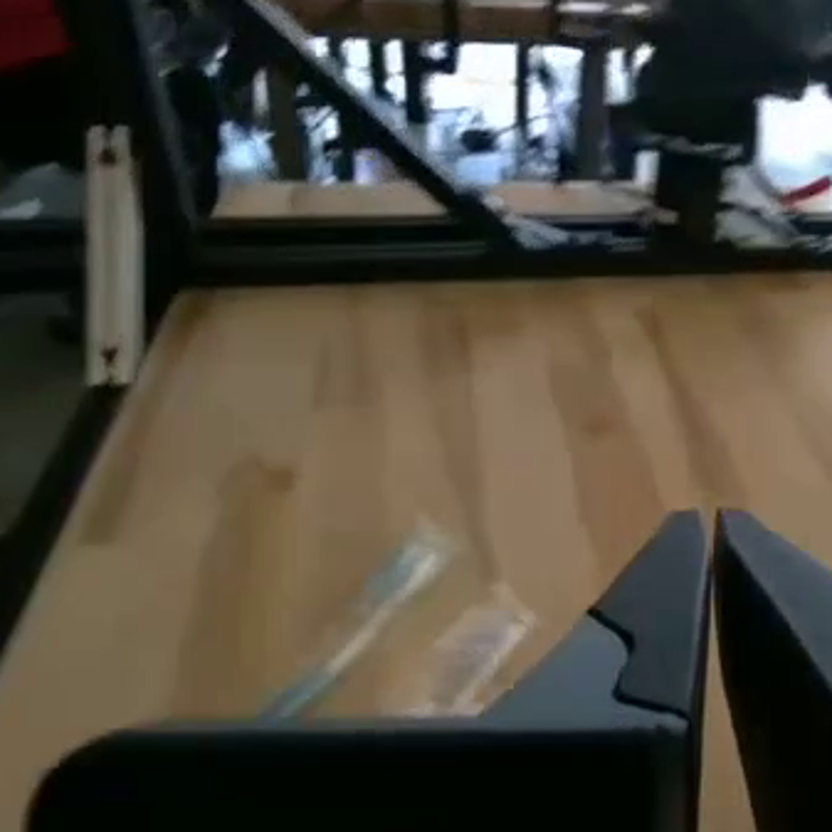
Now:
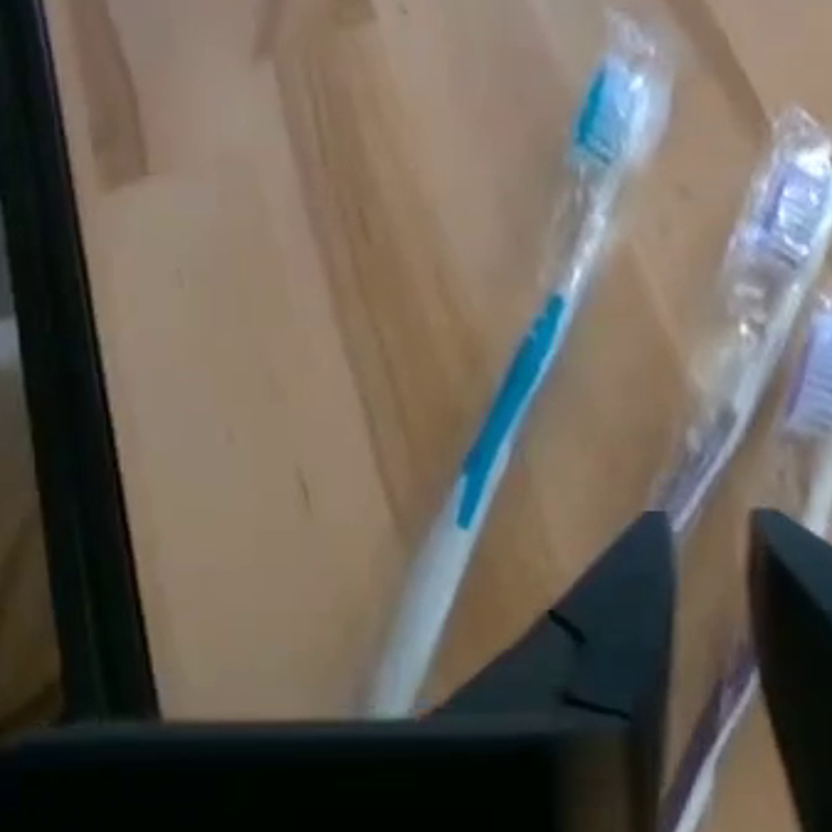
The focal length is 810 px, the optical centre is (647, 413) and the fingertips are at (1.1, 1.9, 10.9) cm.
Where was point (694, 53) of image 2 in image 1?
[470, 544]
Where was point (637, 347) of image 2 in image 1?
[358, 704]
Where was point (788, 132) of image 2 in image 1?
[497, 597]
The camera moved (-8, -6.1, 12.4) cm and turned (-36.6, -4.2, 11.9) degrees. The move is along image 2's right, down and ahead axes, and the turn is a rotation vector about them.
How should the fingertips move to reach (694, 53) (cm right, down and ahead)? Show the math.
Match in image 1: (470, 544)
Lens distortion: small
Corrected for the turn = (470, 544) rotated by (36.6, 4.2, -11.9) degrees = (494, 32)
Shift in x = 494 - 694 = -200 px
Pixels from centre = 494 - 647 = -153 px
Depth = (focal length × move right - pixels from centre × move ahead) / shift = (810 × (-8) - (-153) × 12.4) / (-200) = (-6480 - (-1897.2)) / (-200) = -4582.8 / (-200) = 22.9 cm
Right of the camera = (x - centre x) × depth / focal length = (694 - 647) × 22.9 / 810 = 1.3 cm
Down from the camera = (y - centre y) × depth / focal length = (53 - 413) × 22.9 / 810 = -10.2 cm
From the fingertips = (right, down, depth) - fingertips = (1.3, -10.2, 22.9) - (1.1, 1.9, 10.9) = (0.2, -12.1, 12.0) cm
Would closing now pinch that exact spot? no
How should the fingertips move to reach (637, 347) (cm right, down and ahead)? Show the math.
Match in image 1: (358, 704)
Lens distortion: small
Corrected for the turn = (358, 704) rotated by (36.6, 4.2, -11.9) degrees = (442, 216)
Shift in x = 442 - 637 = -195 px
Pixels from centre = 442 - 647 = -205 px
Depth = (focal length × move right - pixels from centre × move ahead) / shift = (810 × (-8) - (-205) × 12.4) / (-195) = (-6480 - (-2542)) / (-195) = -3938 / (-195) = 20.2 cm
Right of the camera = (x - centre x) × depth / focal length = (637 - 647) × 20.2 / 810 = -0.2 cm
Down from the camera = (y - centre y) × depth / focal length = (347 - 413) × 20.2 / 810 = -1.6 cm
From the fingertips = (right, down, depth) - fingertips = (-0.2, -1.6, 20.2) - (1.1, 1.9, 10.9) = (-1.3, -3.5, 9.3) cm
Would closing now pinch that exact spot? no
